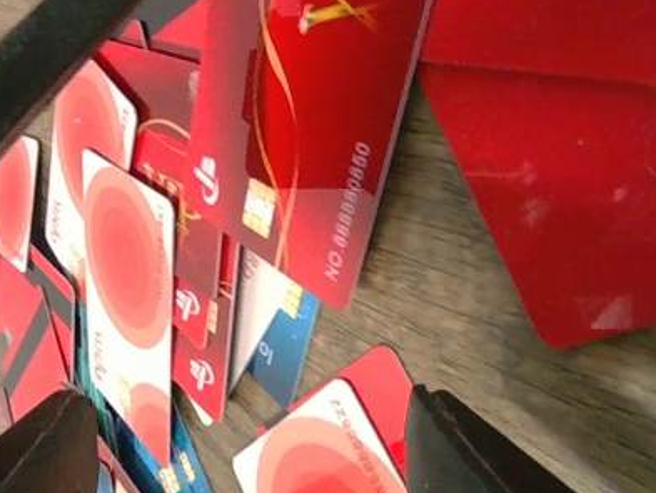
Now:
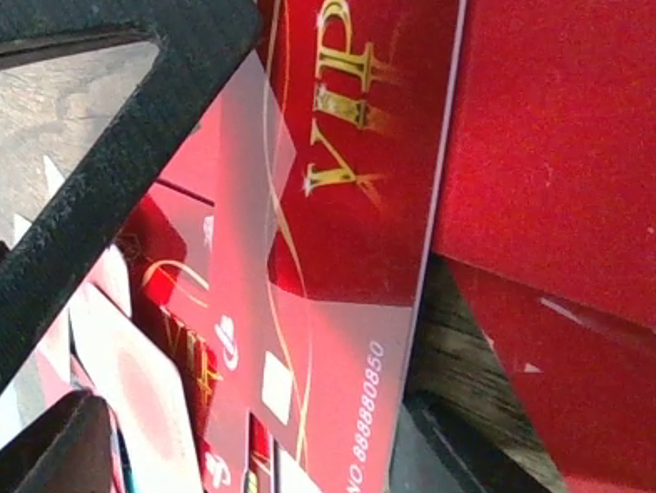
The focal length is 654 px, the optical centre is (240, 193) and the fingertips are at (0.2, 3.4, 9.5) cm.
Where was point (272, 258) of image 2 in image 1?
[262, 94]
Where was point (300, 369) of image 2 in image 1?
[284, 184]
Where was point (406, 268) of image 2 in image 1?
[396, 79]
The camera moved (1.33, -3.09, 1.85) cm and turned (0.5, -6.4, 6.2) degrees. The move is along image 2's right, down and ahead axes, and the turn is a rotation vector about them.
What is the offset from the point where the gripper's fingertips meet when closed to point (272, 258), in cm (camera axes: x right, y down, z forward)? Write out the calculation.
Same point in image 1: (262, 94)
Lens distortion: small
With the camera's turn undone = (262, 94) rotated by (-0.5, 6.4, -6.2) degrees = (325, 93)
Parallax in y = 93 - 258 = -165 px
Pixels from centre = 93 - 193 = -100 px
Depth = (focal length × move down - pixels from centre × move ahead) / parallax = (654 × (-3.09) - (-100) × 1.85) / (-165) = (-2020.86 - (-185)) / (-165) = -1835.86 / (-165) = 11.1 cm
Right of the camera = (x - centre x) × depth / focal length = (272 - 240) × 11.1 / 654 = 0.5 cm
Down from the camera = (y - centre y) × depth / focal length = (258 - 193) × 11.1 / 654 = 1.1 cm
Offset = (right, down, depth) - fingertips = (0.5, 1.1, 11.1) - (0.2, 3.4, 9.5) = (0.3, -2.3, 1.6) cm
Between the fingers? no
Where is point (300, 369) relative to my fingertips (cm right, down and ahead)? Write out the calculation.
Same point in image 1: (284, 184)
Lens distortion: small
With the camera's turn undone = (284, 184) rotated by (-0.5, 6.4, -6.2) degrees = (357, 181)
Parallax in y = 181 - 369 = -188 px
Pixels from centre = 181 - 193 = -12 px
Depth = (focal length × move down - pixels from centre × move ahead) / parallax = (654 × (-3.09) - (-12) × 1.85) / (-188) = (-2020.86 - (-22.2)) / (-188) = -1998.66 / (-188) = 10.6 cm
Right of the camera = (x - centre x) × depth / focal length = (300 - 240) × 10.6 / 654 = 1.0 cm
Down from the camera = (y - centre y) × depth / focal length = (369 - 193) × 10.6 / 654 = 2.9 cm
Offset = (right, down, depth) - fingertips = (1.0, 2.9, 10.6) - (0.2, 3.4, 9.5) = (0.8, -0.5, 1.1) cm
Between the fingers? maybe
